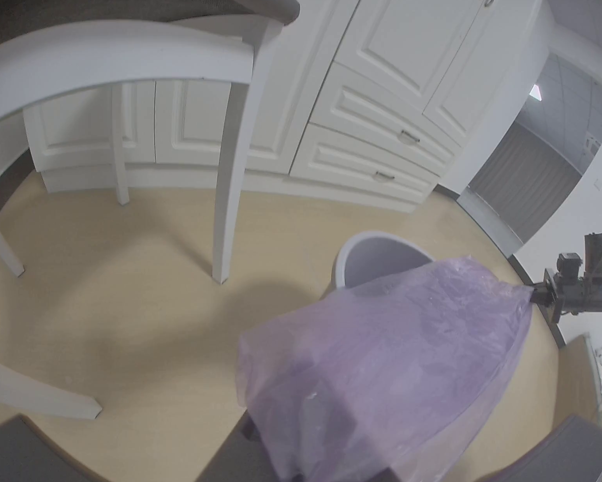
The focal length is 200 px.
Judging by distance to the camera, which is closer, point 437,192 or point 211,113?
point 211,113

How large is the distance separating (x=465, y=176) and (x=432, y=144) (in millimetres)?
1802

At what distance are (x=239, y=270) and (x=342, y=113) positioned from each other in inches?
20.70

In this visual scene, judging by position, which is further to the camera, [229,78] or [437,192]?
[437,192]

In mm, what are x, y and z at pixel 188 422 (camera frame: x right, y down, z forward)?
(-163, 259, 196)

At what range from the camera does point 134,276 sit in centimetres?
32.2

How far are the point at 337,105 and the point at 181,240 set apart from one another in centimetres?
55.1

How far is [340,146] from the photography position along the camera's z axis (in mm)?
629

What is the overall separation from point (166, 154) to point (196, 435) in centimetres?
62.0

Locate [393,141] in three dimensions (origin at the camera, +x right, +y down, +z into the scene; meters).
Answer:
(0.334, -0.367, 0.663)

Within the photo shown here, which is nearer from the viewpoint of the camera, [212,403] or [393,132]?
[212,403]

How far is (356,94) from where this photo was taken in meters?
0.51

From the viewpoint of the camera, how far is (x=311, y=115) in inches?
20.68

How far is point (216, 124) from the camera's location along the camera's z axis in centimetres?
46.3

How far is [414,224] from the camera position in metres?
0.99

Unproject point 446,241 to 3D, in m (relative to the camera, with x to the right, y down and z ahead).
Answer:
(0.853, -0.011, 1.035)

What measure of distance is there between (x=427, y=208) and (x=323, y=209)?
1.02 meters

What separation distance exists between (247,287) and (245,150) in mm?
273

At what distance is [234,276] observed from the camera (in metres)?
0.41

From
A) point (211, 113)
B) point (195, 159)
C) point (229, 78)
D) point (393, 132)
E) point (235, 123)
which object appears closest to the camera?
point (229, 78)

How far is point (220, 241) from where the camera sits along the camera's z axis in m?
0.31

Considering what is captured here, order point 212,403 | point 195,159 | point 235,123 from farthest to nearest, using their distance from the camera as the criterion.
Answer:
point 195,159 → point 212,403 → point 235,123

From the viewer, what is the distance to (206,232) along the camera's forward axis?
0.47m
